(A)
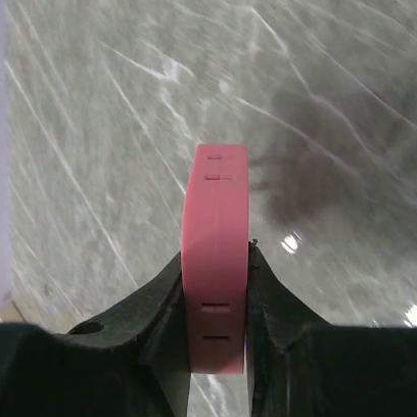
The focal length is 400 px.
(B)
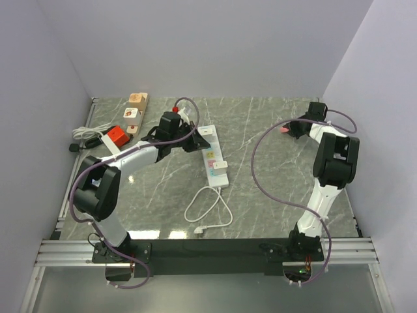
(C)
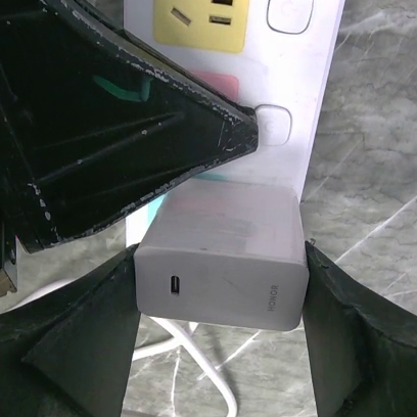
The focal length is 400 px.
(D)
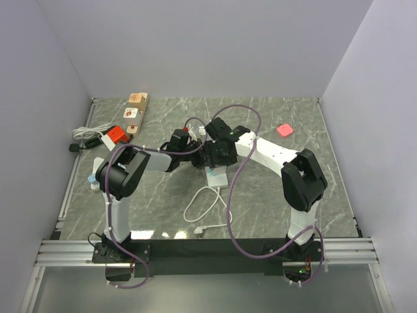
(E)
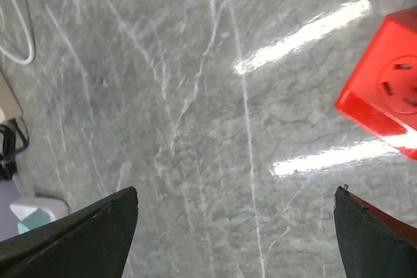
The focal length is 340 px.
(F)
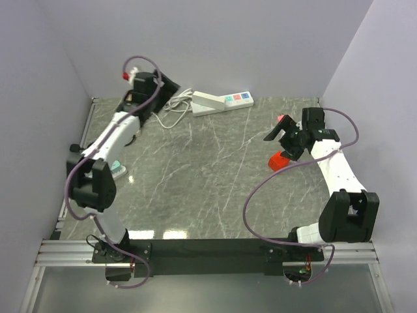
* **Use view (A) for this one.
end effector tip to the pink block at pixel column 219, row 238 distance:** 46 millimetres.
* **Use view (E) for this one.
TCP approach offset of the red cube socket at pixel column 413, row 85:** 59 millimetres.
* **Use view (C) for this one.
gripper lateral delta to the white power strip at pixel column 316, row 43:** 34 millimetres right.
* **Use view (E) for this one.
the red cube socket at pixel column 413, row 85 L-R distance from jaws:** 92 millimetres right.
